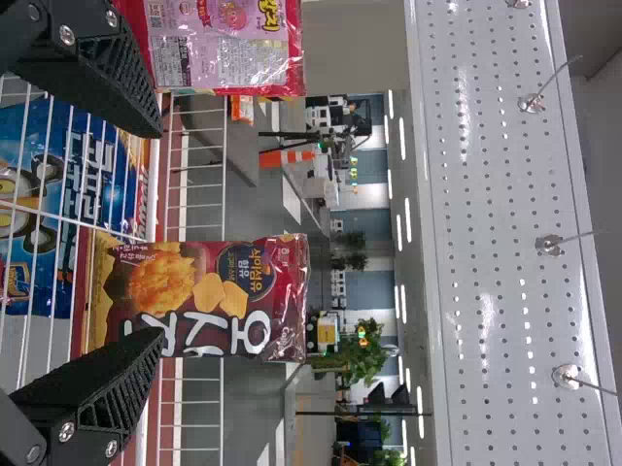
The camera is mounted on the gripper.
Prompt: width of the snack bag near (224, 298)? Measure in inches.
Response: Somewhere near 5 in.

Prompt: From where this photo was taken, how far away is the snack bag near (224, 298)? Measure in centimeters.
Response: The depth is 41 cm.

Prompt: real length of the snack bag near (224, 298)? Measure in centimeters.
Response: around 21 cm

